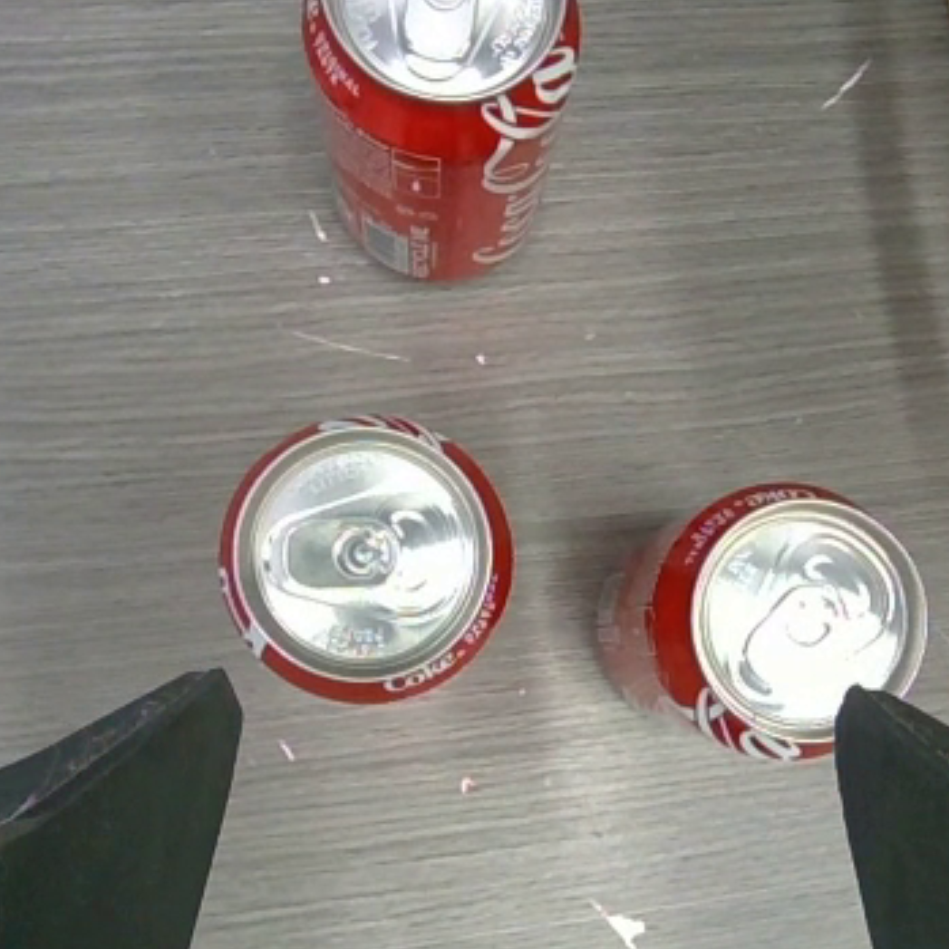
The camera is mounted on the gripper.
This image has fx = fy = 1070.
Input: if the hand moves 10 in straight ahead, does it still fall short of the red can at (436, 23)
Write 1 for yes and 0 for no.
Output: 0
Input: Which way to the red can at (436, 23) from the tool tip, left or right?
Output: Left for the red can at (436, 23).
